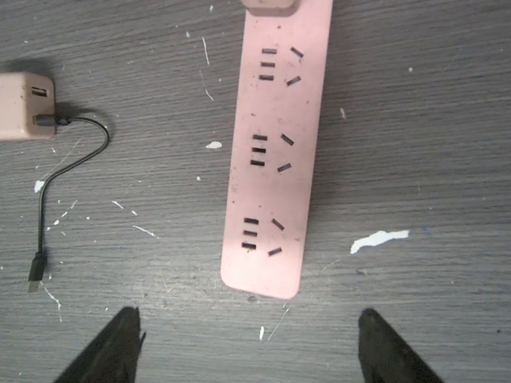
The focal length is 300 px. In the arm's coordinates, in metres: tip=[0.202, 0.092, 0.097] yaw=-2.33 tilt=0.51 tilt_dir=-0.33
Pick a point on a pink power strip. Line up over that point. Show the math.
Pink power strip: at (284, 47)
Spot straight below the gripper: (288, 255)
Offset right in the picture: about -0.002 m
Offset up in the picture: about 0.101 m
Picture right, in the arm's axes = (cos(yaw), sin(yaw)) = (cos(-2.33), sin(-2.33)) = (-0.688, -0.725)
Picture up, in the arm's axes = (-sin(yaw), cos(yaw)) = (0.725, -0.688)
Move = offset right * picture right + offset up * picture up = -0.002 * (-0.688, -0.725) + 0.101 * (0.725, -0.688) = (0.075, -0.068) m
Target = tip + move = (0.202, 0.092) + (0.075, -0.068) = (0.277, 0.024) m
Distance to move = sqrt(0.075^2 + (-0.068)^2) = 0.101 m
Lined up already (within 0.02 m)? 0.101 >= 0.02, so no
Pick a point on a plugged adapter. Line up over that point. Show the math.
Plugged adapter: at (7, 99)
Spot straight below the gripper: (288, 255)
Offset right in the picture: about -0.175 m
Offset up in the picture: about 0.081 m
Picture right, in the arm's axes = (cos(yaw), sin(yaw)) = (cos(-2.33), sin(-2.33)) = (-0.688, -0.725)
Picture up, in the arm's axes = (-sin(yaw), cos(yaw)) = (0.725, -0.688)
Move = offset right * picture right + offset up * picture up = -0.175 * (-0.688, -0.725) + 0.081 * (0.725, -0.688) = (0.179, 0.071) m
Target = tip + move = (0.202, 0.092) + (0.179, 0.071) = (0.381, 0.163) m
Distance to move = sqrt(0.179^2 + 0.071^2) = 0.193 m
Lined up already (within 0.02 m)? 0.193 >= 0.02, so no
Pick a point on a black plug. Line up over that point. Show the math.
Black plug: at (40, 260)
Spot straight below the gripper: (288, 255)
Offset right in the picture: about -0.185 m
Offset up in the picture: about -0.023 m
Picture right, in the arm's axes = (cos(yaw), sin(yaw)) = (cos(-2.33), sin(-2.33)) = (-0.688, -0.725)
Picture up, in the arm's axes = (-sin(yaw), cos(yaw)) = (0.725, -0.688)
Move = offset right * picture right + offset up * picture up = -0.185 * (-0.688, -0.725) + (-0.023) * (0.725, -0.688) = (0.111, 0.150) m
Target = tip + move = (0.202, 0.092) + (0.111, 0.150) = (0.313, 0.242) m
Distance to move = sqrt(0.111^2 + 0.150^2) = 0.187 m
Lined up already (within 0.02 m)? 0.187 >= 0.02, so no
